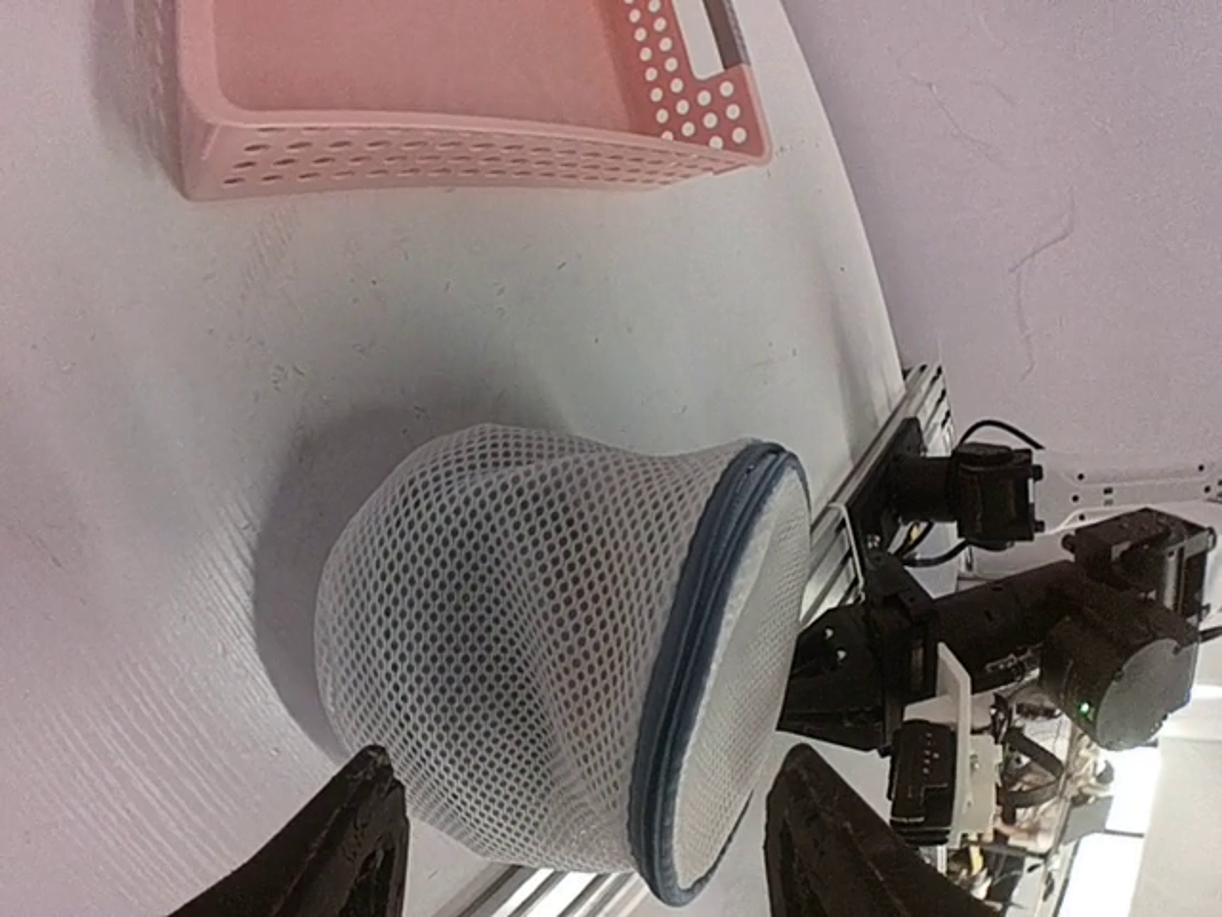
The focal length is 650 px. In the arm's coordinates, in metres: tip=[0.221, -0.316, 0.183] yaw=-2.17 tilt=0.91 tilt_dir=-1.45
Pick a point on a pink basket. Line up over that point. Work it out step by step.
Pink basket: pixel (440, 86)
Spot straight below the gripper: (263, 622)
Error right in the image ≈ 0.058 m
Error up in the image ≈ 0.244 m
Image right, in the arm's axes = (cos(yaw), sin(yaw)) = (cos(-2.17), sin(-2.17)) = (-0.564, -0.826)
Image up, in the arm's axes = (-sin(yaw), cos(yaw)) = (0.826, -0.564)
Move = error right * image right + error up * image up = 0.058 * (-0.564, -0.826) + 0.244 * (0.826, -0.564) = (0.169, -0.186) m
New position = tip + move = (0.221, -0.316) + (0.169, -0.186) = (0.390, -0.502) m
Distance to move = sqrt(0.169^2 + (-0.186)^2) = 0.251 m
Lined up before moving (within 0.02 m)? 0.251 >= 0.02, so no
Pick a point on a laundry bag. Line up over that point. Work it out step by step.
Laundry bag: pixel (545, 660)
Spot straight below the gripper: (263, 622)
Error right in the image ≈ 0.041 m
Error up in the image ≈ 0.004 m
Image right, in the arm's axes = (cos(yaw), sin(yaw)) = (cos(-2.17), sin(-2.17)) = (-0.564, -0.826)
Image up, in the arm's axes = (-sin(yaw), cos(yaw)) = (0.826, -0.564)
Move = error right * image right + error up * image up = 0.041 * (-0.564, -0.826) + 0.004 * (0.826, -0.564) = (-0.020, -0.036) m
New position = tip + move = (0.221, -0.316) + (-0.020, -0.036) = (0.201, -0.352) m
Distance to move = sqrt((-0.020)^2 + (-0.036)^2) = 0.041 m
Lined up before moving (within 0.02 m)? 0.041 >= 0.02, so no
